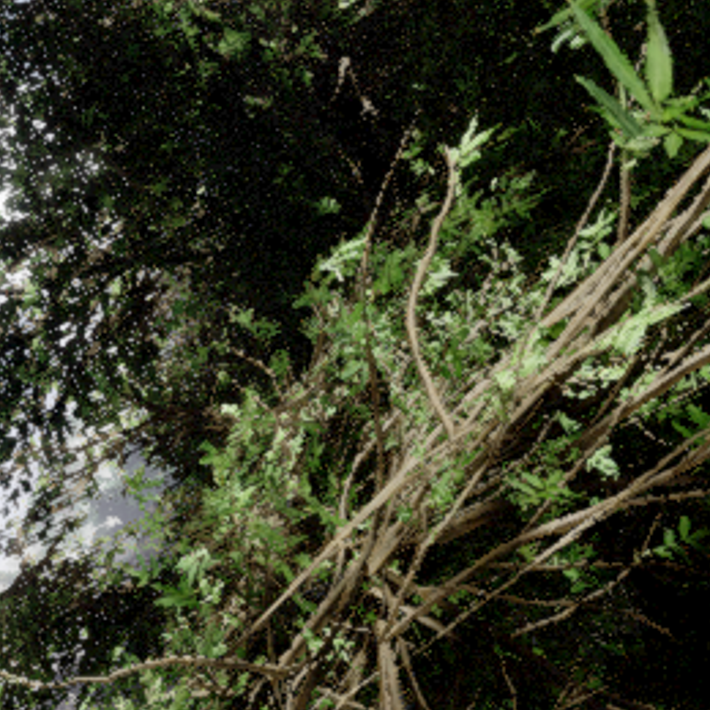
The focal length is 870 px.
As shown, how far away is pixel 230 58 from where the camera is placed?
4.62 metres

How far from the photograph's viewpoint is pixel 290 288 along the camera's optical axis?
214 inches

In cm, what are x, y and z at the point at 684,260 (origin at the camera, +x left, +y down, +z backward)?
(-43, -12, -136)

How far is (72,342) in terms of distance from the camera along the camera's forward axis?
19.2ft

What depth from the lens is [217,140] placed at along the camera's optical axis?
501cm

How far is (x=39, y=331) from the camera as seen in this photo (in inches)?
189

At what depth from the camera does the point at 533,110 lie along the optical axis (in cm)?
415

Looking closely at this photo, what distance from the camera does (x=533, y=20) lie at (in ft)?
17.0

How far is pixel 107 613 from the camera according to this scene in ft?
18.4

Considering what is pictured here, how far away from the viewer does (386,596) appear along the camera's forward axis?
51.1 inches
